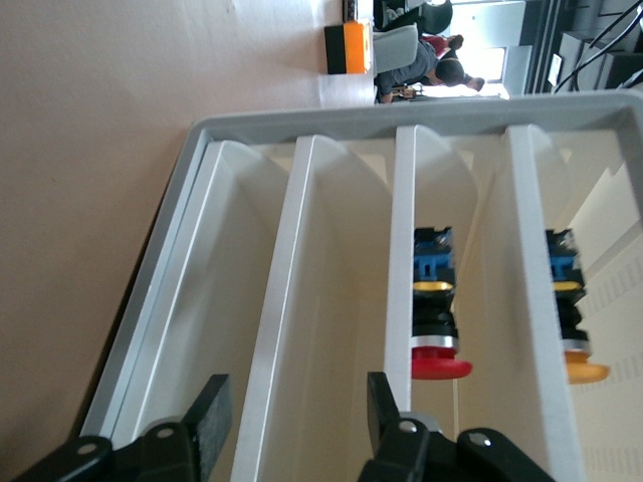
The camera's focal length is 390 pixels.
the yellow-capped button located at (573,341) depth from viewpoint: 0.190 m
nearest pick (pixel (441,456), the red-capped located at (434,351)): pixel (441,456)
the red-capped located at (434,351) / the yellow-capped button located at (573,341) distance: 0.069 m
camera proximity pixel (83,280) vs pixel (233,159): pixel (83,280)
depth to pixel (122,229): 0.220 m
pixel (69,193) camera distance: 0.185 m
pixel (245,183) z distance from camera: 0.301 m
